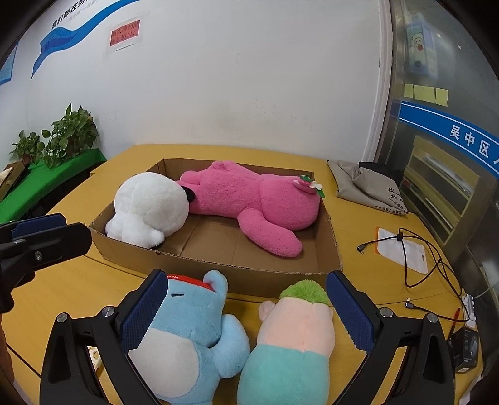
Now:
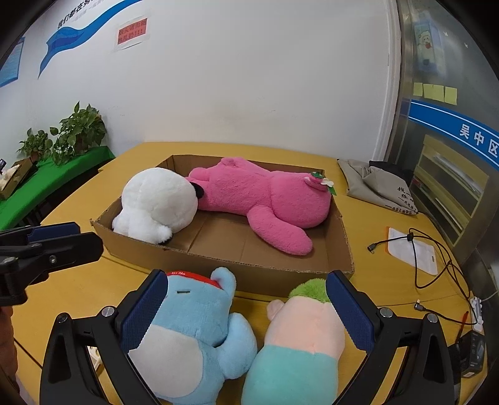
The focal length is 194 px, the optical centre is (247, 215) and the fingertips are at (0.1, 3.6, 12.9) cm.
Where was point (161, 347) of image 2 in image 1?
[158, 348]
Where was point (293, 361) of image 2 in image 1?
[285, 359]
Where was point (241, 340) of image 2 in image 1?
[235, 340]
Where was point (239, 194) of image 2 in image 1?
[230, 197]
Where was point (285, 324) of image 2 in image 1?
[276, 324]
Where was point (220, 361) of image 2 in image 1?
[214, 361]
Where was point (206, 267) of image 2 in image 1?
[198, 270]
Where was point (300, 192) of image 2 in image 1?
[289, 195]
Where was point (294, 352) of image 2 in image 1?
[286, 351]
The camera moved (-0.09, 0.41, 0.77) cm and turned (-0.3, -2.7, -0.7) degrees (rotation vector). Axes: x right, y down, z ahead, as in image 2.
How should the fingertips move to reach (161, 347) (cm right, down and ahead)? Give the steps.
Same point in image 1: (158, 348)
Lens distortion: too large to triangulate
Depth by eye ≈ 13.7 cm
Right of the camera ≈ -8.1 cm
Down from the camera ≈ 12.4 cm
Offset = (right, down, depth) − fingertips = (-8.1, 12.4, 13.7) − (0.1, 3.6, 12.9) = (-8.2, 8.8, 0.8) cm
Between the fingers? no
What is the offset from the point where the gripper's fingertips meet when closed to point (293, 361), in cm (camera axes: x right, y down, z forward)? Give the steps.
Same point in image 1: (285, 359)
Lens distortion: too large to triangulate
Depth by eye ≈ 13.0 cm
Right of the camera ≈ 4.1 cm
Down from the camera ≈ 12.8 cm
Offset = (right, down, depth) − fingertips = (4.1, 12.8, 13.0) − (0.1, 3.6, 12.9) = (4.0, 9.2, 0.1) cm
Between the fingers? no
